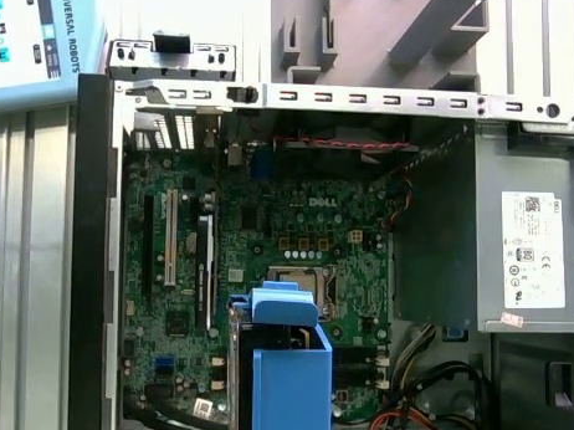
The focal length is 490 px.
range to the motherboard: 45.4 cm
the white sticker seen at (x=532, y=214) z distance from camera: 32.8 cm
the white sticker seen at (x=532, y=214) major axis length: 7.7 cm
